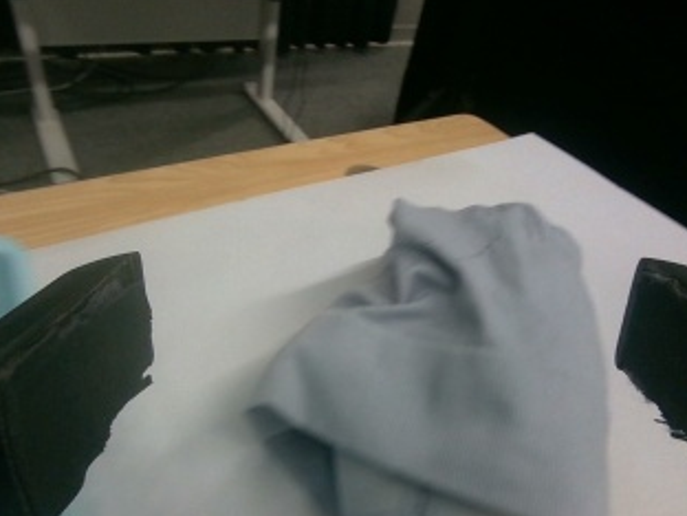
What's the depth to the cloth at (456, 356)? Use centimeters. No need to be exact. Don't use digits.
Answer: nineteen centimetres
